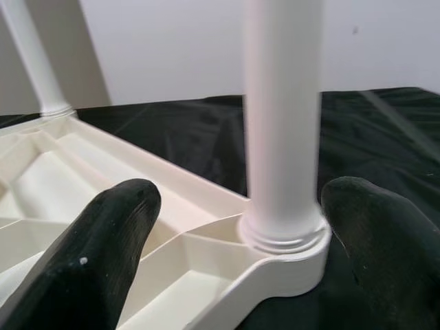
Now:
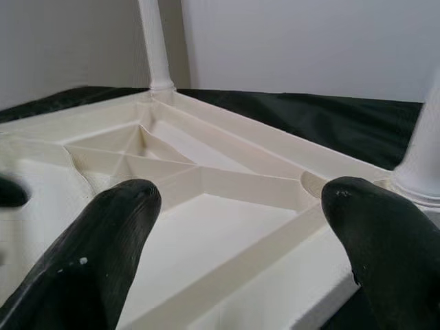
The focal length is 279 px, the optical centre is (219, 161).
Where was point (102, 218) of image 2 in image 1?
on the gripper
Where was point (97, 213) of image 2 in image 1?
on the gripper
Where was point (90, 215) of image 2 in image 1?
on the gripper
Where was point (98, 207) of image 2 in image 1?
on the gripper
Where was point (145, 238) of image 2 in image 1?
on the gripper
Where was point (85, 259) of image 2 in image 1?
on the gripper
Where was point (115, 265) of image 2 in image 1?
on the gripper
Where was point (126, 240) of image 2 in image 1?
on the gripper
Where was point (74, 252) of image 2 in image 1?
on the gripper
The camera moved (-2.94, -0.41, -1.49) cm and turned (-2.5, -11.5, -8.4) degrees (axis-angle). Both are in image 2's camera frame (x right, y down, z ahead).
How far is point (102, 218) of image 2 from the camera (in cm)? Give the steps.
Same point in image 1: it moves with the camera, so can't triangulate
Depth by eye ~ 6.8 cm
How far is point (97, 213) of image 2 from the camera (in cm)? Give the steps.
Same point in image 1: it moves with the camera, so can't triangulate
Depth by eye ~ 7.0 cm
